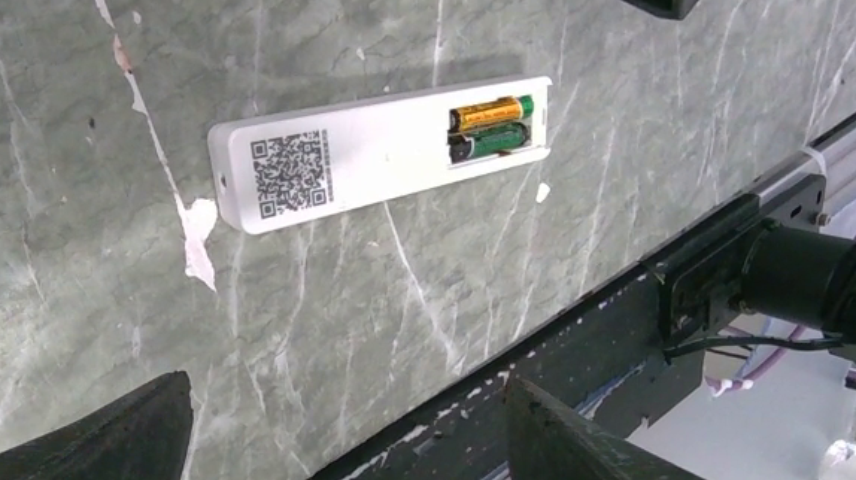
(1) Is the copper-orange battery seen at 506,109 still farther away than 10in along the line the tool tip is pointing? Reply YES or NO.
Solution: NO.
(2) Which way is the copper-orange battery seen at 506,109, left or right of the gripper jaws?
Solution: Right.
